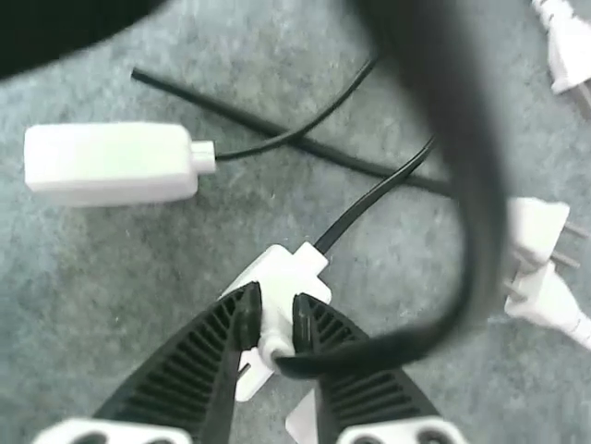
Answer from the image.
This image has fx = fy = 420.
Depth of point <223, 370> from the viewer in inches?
roughly 3.5 in

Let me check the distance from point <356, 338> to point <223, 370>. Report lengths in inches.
roughly 1.3 in

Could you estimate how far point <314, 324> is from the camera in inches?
roughly 4.1 in

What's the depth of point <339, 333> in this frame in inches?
roughly 4.1 in

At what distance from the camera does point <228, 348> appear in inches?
roughly 3.8 in

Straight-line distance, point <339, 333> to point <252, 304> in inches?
roughly 0.9 in

